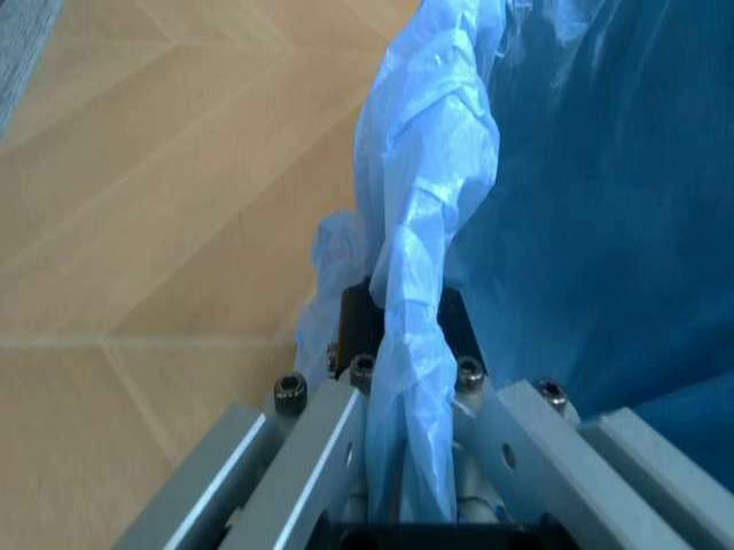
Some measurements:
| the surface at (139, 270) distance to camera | 0.469 meters |
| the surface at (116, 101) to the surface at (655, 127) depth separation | 0.407 meters |
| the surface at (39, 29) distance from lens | 0.629 meters |
